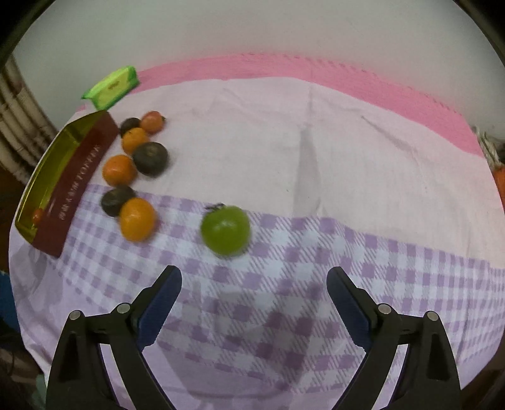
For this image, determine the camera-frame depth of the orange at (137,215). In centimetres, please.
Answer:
About 14.1 cm.
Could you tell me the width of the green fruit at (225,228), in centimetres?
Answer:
I'd estimate 3.5 cm.
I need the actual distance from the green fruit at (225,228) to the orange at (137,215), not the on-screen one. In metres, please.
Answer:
Straight line: 0.079 m.
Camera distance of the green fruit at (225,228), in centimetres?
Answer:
Somewhere near 12.9 cm.
